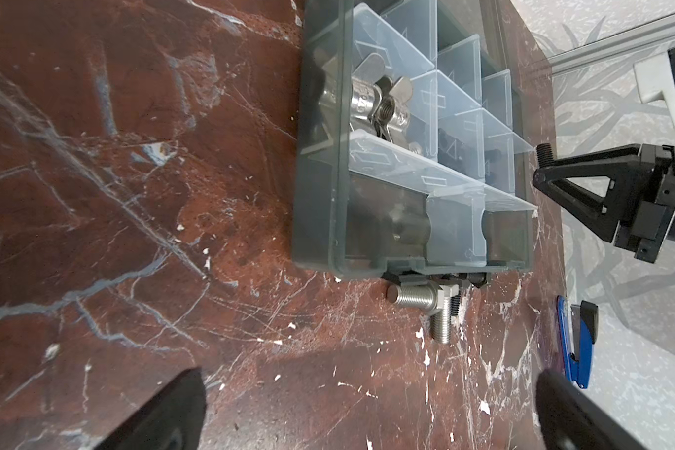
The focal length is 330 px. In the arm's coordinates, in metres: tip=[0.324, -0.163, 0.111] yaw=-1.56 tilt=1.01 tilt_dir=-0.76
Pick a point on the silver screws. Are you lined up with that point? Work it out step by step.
Silver screws: pixel (418, 299)
Going straight down, the gripper lands at: (212, 343)
Error right in the picture ≈ 0.152 m
Error up in the picture ≈ 0.009 m
Picture right, in the arm's axes = (cos(yaw), sin(yaw)) = (cos(-1.56), sin(-1.56)) = (0.011, -1.000)
Picture up, in the arm's axes = (-sin(yaw), cos(yaw)) = (1.000, 0.011)
Move = error right * picture right + error up * picture up = 0.152 * (0.011, -1.000) + 0.009 * (1.000, 0.011) = (0.011, -0.152) m
Target = tip + move = (0.324, -0.163) + (0.011, -0.152) = (0.335, -0.315) m
Distance to move = sqrt(0.011^2 + (-0.152)^2) = 0.152 m
Lined up (within 0.02 m)? 0.152 >= 0.02, so no
